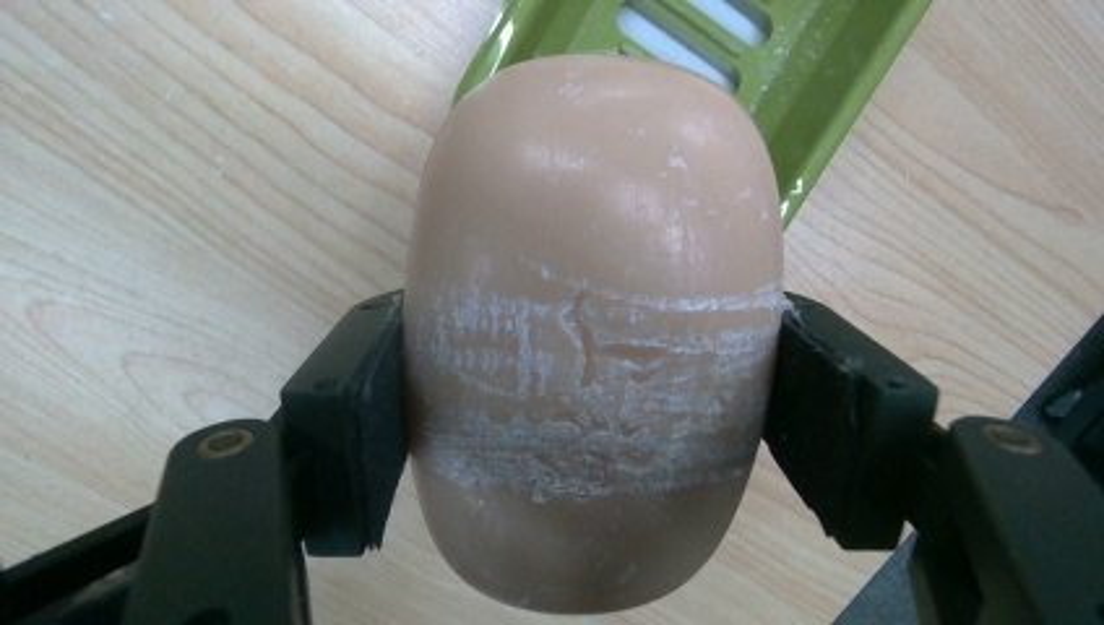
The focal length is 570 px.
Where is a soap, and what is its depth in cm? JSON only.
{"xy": [592, 326], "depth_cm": 7.0}
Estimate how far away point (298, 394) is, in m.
0.07
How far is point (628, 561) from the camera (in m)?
0.08
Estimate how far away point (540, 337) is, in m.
0.07
